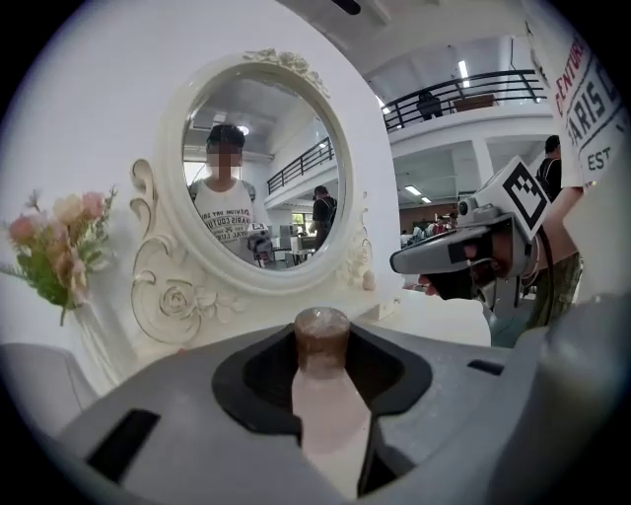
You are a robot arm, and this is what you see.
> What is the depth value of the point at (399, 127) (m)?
2.24 m
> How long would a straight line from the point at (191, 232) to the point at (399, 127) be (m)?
3.71 m
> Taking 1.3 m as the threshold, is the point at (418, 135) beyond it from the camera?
Yes
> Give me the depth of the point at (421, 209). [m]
5.48 m
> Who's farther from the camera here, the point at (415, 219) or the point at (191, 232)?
The point at (415, 219)
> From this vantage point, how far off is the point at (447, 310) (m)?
0.39 m
